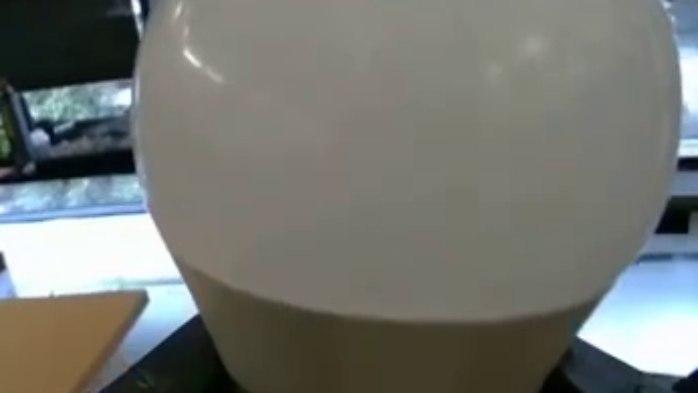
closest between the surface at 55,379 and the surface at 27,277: surface at 55,379
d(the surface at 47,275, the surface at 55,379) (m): 2.2
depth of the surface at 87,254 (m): 3.0
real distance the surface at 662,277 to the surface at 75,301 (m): 2.0
